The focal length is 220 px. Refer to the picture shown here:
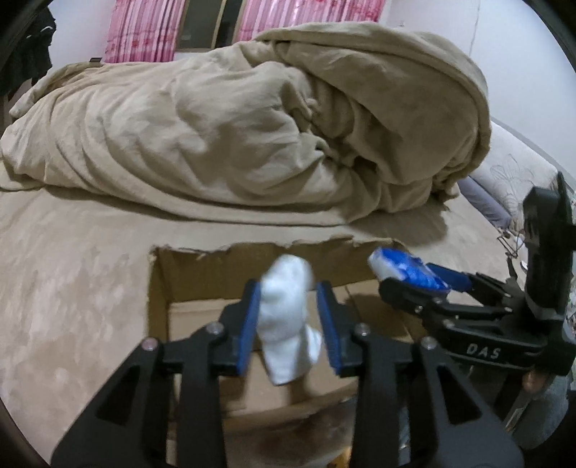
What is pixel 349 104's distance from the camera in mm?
276

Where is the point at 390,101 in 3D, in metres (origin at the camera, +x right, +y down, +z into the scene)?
(0.131, -0.167, 0.222)

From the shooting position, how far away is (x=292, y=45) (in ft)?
0.881

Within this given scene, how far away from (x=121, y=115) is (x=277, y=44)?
0.953 ft

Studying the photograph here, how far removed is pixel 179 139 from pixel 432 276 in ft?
0.988

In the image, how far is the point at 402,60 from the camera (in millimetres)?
181

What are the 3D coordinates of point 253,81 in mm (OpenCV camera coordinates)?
(-41, -189, 226)

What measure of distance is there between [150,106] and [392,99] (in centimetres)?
31.8

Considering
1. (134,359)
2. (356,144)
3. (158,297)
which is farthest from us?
(356,144)

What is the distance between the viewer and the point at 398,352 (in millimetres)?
67

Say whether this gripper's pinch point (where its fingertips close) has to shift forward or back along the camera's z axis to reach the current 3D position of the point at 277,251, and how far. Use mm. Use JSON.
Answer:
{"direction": "forward", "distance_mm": 51}

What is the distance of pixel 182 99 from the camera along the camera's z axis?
22.5 cm

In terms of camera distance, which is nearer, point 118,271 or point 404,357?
point 404,357

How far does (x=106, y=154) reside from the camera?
21.9 cm

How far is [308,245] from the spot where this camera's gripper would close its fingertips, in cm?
6.7

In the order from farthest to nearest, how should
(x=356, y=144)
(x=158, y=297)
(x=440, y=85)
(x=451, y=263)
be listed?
1. (x=451, y=263)
2. (x=356, y=144)
3. (x=440, y=85)
4. (x=158, y=297)

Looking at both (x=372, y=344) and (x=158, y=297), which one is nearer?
(x=372, y=344)

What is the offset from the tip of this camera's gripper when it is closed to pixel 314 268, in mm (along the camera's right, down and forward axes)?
(26, -1, 80)

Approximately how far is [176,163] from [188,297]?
0.540ft

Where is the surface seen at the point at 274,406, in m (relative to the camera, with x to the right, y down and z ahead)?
(-0.010, 0.137, 0.135)

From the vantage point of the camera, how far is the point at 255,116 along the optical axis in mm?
229

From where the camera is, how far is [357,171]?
0.365 m

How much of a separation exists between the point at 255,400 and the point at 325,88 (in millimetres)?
387

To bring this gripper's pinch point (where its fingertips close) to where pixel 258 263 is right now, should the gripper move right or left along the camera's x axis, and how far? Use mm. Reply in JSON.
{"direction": "left", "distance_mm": 23}

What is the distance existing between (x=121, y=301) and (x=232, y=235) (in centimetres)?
15.8

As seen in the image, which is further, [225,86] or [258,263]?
[225,86]

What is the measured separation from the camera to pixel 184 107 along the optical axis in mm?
225
